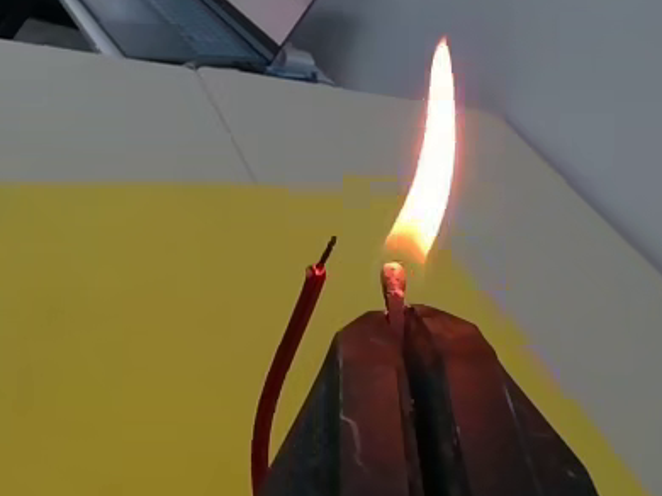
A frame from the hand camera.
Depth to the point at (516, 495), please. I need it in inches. Approx. 2.4 inches
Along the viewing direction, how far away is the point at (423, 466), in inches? Approx. 2.7 inches
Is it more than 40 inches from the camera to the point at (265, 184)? No
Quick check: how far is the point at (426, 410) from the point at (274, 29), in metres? Approx. 1.048 metres
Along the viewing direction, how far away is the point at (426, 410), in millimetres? Approx. 74 millimetres
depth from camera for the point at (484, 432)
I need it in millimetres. Approx. 68 millimetres
